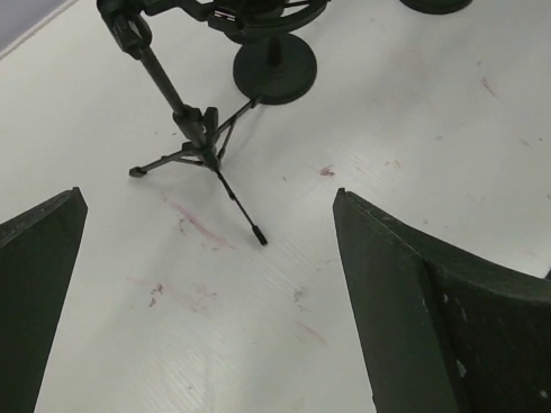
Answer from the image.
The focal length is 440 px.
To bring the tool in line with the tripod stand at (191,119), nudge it left.
